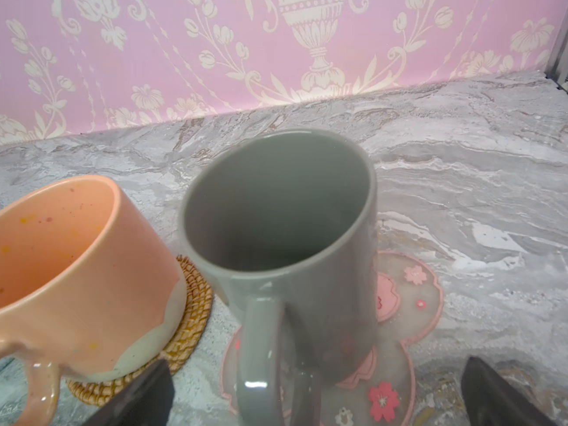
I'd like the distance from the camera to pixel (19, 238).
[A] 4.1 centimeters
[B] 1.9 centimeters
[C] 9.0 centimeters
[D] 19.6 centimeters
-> [D] 19.6 centimeters
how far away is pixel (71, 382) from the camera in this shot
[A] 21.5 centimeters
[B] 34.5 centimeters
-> [A] 21.5 centimeters
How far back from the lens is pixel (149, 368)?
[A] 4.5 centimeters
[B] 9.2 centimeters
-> [B] 9.2 centimeters
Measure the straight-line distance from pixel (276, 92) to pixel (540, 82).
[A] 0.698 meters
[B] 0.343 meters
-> [B] 0.343 meters
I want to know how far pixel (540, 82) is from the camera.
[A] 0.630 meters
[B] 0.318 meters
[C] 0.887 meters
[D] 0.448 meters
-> [B] 0.318 meters
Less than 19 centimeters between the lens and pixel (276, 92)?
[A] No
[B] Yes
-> [A] No
